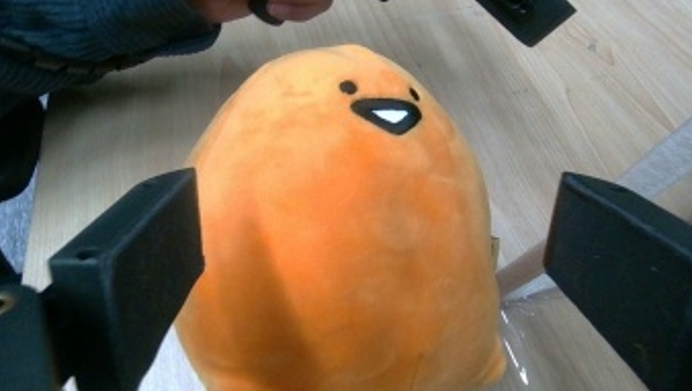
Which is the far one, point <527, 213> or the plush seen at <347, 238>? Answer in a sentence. From the camera's viewpoint, the farther of point <527, 213> and the plush seen at <347, 238> is point <527, 213>.
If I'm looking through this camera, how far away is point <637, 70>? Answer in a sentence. Point <637, 70> is at a depth of 33.7 centimeters.
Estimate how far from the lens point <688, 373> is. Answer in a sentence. Point <688, 373> is at a depth of 7.0 centimeters.
